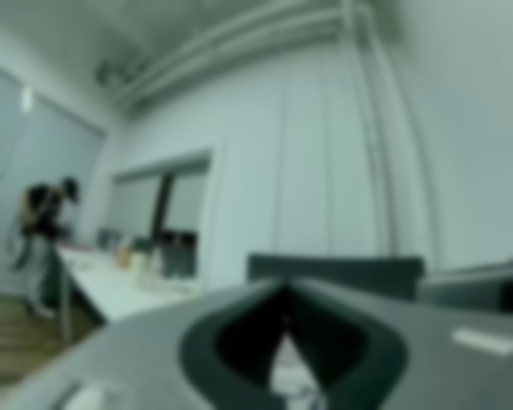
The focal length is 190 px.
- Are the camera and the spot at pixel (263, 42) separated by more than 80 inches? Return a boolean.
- false
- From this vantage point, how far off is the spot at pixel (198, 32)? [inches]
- roughly 49.8 inches
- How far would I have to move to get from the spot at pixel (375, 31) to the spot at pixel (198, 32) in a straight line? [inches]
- roughly 62.4 inches
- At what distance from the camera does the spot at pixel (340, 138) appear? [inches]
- roughly 38.5 inches
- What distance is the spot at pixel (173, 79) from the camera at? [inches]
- roughly 72.3 inches
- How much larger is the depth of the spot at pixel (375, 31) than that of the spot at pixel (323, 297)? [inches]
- roughly 36.6 inches
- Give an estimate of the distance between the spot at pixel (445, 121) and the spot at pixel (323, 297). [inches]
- roughly 49.0 inches
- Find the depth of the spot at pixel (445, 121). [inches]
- roughly 25.7 inches
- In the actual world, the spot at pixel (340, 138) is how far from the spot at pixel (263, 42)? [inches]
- roughly 49.4 inches
